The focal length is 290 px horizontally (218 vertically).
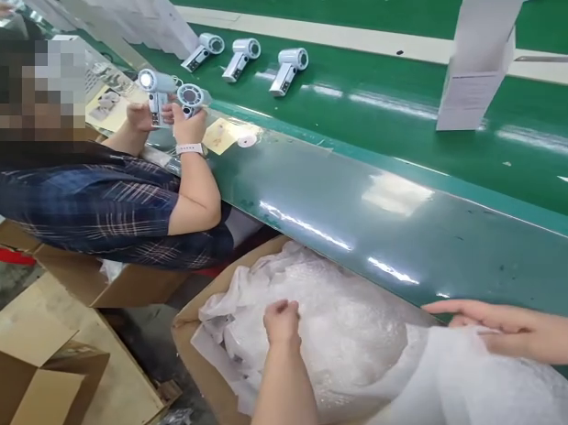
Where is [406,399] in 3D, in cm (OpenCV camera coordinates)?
(12.7, 25.5, 27.2)

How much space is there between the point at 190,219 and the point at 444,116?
55.8cm

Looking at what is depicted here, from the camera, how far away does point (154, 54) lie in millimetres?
1080

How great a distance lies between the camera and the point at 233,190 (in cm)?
76.6

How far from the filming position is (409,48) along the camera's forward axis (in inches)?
27.27

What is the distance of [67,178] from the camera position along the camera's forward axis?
51.1cm

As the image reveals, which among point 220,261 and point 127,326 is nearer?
point 220,261

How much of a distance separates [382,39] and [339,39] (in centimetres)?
11.7

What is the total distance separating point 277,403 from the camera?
1.144 ft

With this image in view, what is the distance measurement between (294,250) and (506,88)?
62.7 centimetres

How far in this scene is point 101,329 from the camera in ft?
4.974

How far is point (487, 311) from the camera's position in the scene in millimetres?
281

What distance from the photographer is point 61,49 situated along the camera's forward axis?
960mm

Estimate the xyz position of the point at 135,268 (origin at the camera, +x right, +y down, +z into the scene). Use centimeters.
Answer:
(-62.8, 32.0, 123.4)

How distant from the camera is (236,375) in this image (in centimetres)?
70.1

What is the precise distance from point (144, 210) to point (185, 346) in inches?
17.66

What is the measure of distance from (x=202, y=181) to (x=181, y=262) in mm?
329

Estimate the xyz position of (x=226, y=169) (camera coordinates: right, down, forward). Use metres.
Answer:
(-0.145, -0.146, 0.772)

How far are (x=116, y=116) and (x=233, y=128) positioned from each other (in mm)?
518
